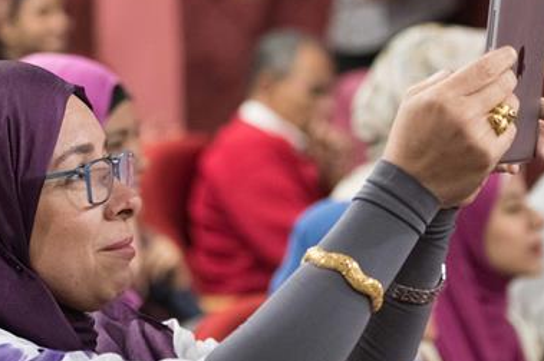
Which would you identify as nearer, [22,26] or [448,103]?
[448,103]

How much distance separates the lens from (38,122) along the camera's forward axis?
1459mm

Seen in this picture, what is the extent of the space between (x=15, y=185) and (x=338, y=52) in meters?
4.37

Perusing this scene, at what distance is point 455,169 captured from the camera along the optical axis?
1389 millimetres

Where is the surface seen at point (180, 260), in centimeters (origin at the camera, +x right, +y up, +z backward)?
(-18, -16, -347)

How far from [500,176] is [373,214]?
140 centimetres

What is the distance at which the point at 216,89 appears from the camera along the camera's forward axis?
20.5ft

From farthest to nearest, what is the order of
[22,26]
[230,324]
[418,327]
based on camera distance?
[22,26] > [230,324] > [418,327]

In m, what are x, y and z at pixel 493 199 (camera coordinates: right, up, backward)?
(0.35, -0.03, -2.74)

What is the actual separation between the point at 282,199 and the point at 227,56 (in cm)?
195

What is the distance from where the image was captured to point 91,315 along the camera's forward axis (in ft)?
5.09

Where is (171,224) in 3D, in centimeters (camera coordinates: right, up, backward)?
(-25, -11, -434)

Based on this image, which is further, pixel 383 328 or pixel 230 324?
pixel 230 324

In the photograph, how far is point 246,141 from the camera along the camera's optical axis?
14.3 ft

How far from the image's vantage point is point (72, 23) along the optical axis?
634cm

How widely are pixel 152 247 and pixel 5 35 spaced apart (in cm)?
68

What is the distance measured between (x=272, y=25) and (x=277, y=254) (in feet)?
6.94

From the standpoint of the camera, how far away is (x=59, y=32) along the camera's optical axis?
390cm

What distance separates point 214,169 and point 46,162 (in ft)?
9.41

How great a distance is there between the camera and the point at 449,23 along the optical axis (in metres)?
5.74

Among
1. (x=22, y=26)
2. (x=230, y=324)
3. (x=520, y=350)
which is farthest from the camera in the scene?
(x=22, y=26)

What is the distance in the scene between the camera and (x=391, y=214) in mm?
1380
